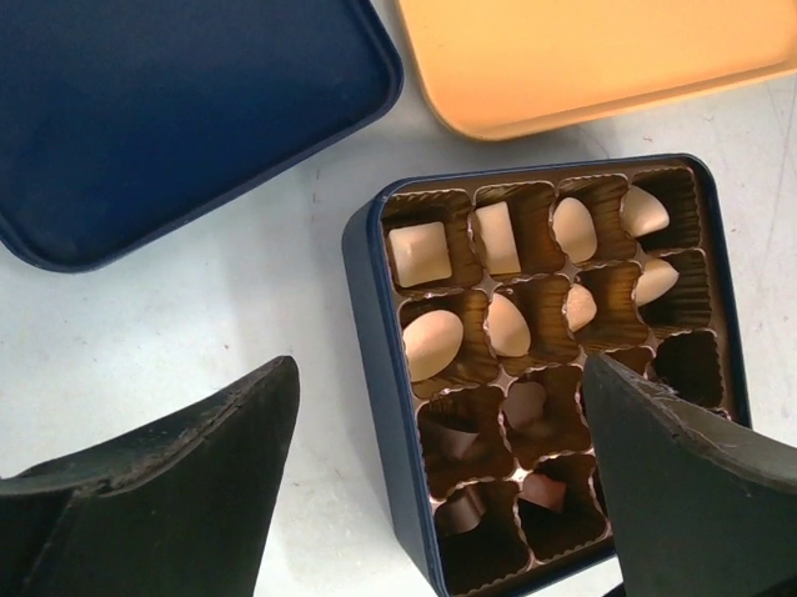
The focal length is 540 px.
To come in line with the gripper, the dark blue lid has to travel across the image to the right.
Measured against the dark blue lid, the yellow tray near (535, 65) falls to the right in the image.
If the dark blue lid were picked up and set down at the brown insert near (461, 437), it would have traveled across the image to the right.
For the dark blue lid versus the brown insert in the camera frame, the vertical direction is up.
